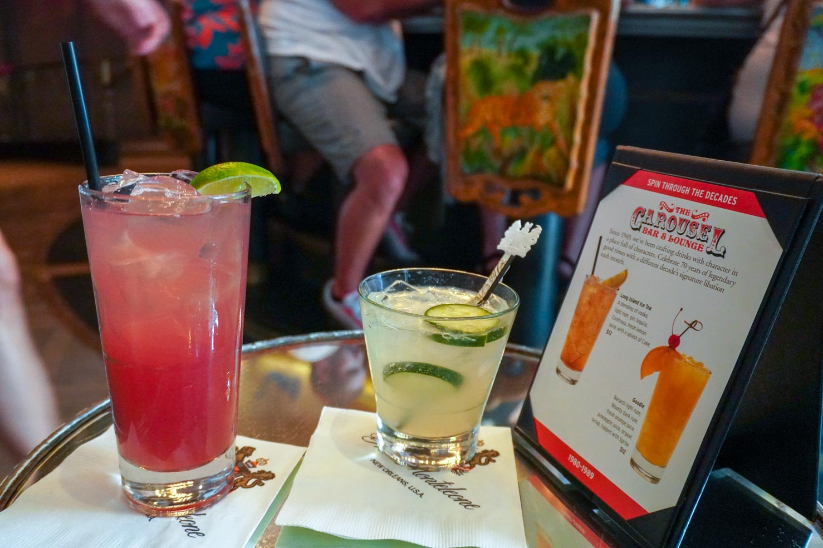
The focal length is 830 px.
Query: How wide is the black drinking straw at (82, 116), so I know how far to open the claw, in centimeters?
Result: 0.6 cm
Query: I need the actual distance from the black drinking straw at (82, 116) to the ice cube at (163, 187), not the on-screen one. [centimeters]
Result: 5.1 cm
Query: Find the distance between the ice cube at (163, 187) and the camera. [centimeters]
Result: 40.0 cm
